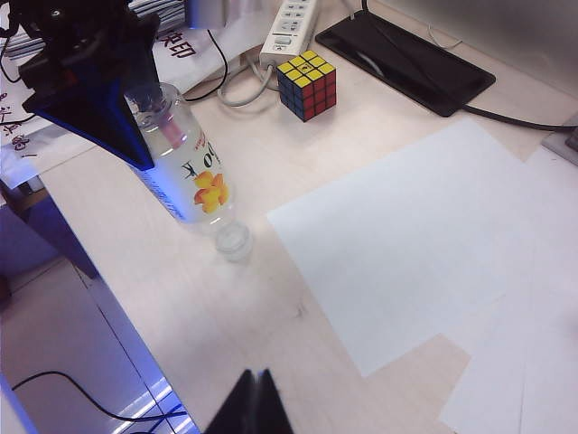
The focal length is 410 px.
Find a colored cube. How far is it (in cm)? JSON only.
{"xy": [308, 85], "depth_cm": 52.4}
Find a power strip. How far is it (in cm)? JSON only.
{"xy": [289, 27], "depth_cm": 62.4}
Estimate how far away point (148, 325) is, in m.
0.421
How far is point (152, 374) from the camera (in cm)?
114.6
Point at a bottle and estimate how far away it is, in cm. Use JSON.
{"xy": [185, 172], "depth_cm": 33.7}
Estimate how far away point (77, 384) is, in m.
1.151
